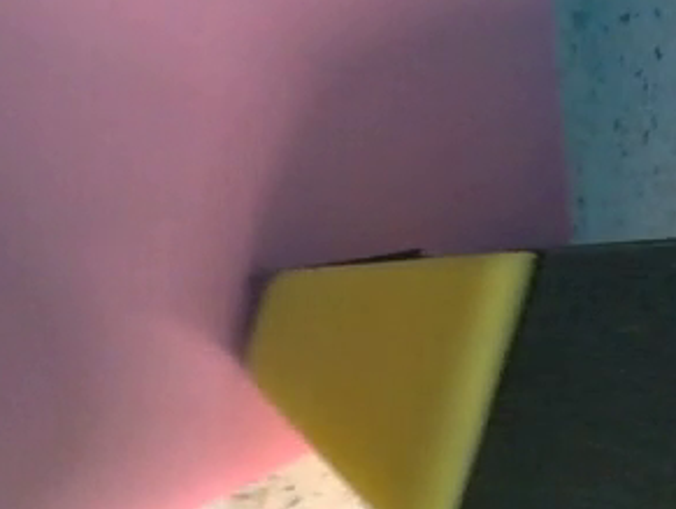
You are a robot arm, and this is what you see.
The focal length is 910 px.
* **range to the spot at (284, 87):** 12.3 centimetres.
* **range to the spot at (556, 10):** 16.0 centimetres.
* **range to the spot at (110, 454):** 11.1 centimetres.
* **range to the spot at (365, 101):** 13.3 centimetres.
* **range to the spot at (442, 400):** 9.6 centimetres.
